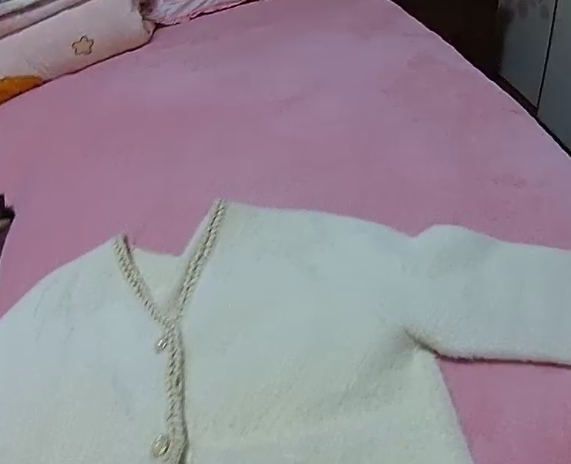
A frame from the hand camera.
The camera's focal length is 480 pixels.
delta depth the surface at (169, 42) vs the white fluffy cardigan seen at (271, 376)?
84.4 cm
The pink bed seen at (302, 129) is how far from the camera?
78.7 cm
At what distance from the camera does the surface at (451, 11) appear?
160.3 cm
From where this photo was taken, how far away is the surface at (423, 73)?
89.7 cm
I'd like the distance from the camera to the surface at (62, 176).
83.9 cm
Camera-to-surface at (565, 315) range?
43.2 cm
